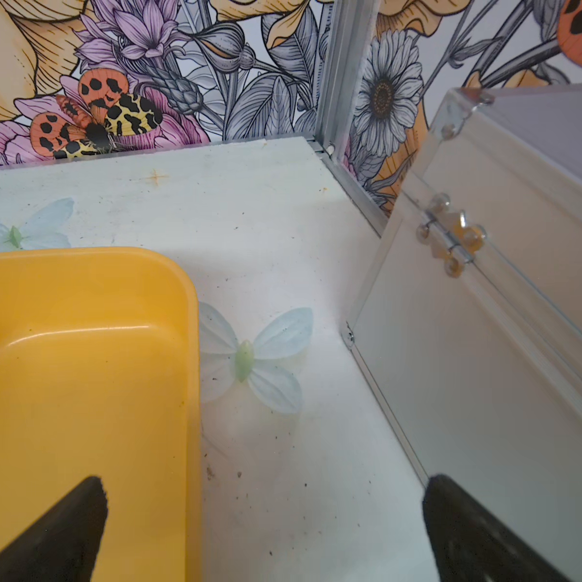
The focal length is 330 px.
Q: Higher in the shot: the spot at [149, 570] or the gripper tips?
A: The gripper tips
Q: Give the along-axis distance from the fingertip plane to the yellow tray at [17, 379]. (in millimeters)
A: 112 millimeters
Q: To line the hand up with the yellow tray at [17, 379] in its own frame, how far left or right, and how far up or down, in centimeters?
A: Left: 16.1 centimeters, down: 4.8 centimeters
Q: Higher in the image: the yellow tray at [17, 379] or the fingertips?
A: The yellow tray at [17, 379]
